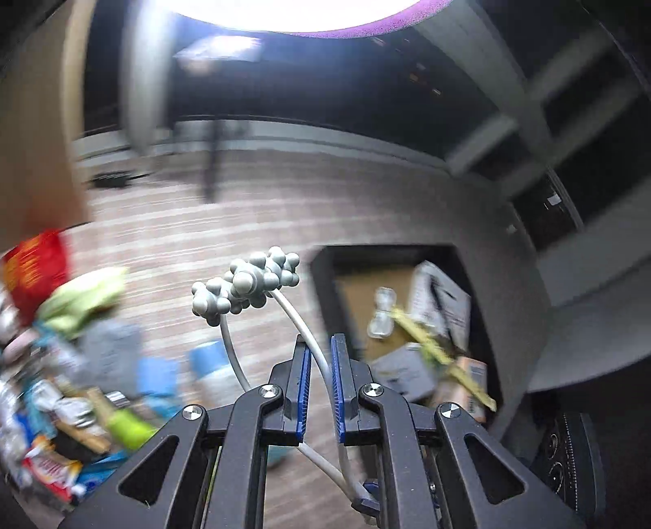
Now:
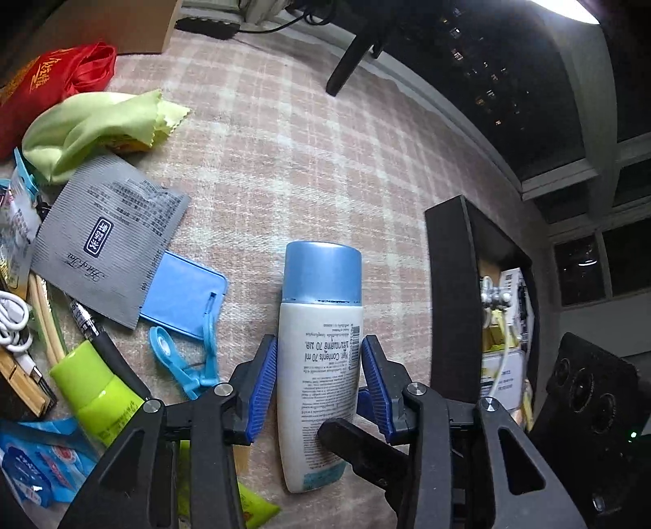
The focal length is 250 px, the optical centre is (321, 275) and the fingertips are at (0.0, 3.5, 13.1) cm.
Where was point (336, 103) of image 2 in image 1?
[216, 210]
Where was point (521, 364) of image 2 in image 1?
[419, 358]
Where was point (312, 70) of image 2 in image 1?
[191, 185]
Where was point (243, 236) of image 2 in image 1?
[177, 336]
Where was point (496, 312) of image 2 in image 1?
[398, 316]
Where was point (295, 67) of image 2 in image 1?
[179, 190]
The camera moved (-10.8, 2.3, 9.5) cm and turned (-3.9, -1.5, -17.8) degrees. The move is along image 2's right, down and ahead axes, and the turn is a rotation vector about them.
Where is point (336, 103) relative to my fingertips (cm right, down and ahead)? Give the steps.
Same point in image 1: (216, 210)
Lens distortion: too large to triangulate
Estimated depth: about 20.0 cm
Right of the camera: about 1.5 cm
Down from the camera: about -16.5 cm
From the fingertips = (right, down, depth) - fingertips = (1.5, -16.5, 20.0) - (0.0, 3.5, 13.1) = (1.5, -20.0, 6.9) cm
Between the fingers? no
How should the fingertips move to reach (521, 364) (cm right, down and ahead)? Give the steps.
Same point in image 1: (419, 358)
Lens distortion: too large to triangulate
Estimated depth: about 18.5 cm
Right of the camera: about 20.8 cm
Down from the camera: about 9.3 cm
From the fingertips = (right, down, depth) - fingertips = (20.8, 9.3, 18.5) - (0.0, 3.5, 13.1) = (20.8, 5.8, 5.4) cm
Between the fingers? no
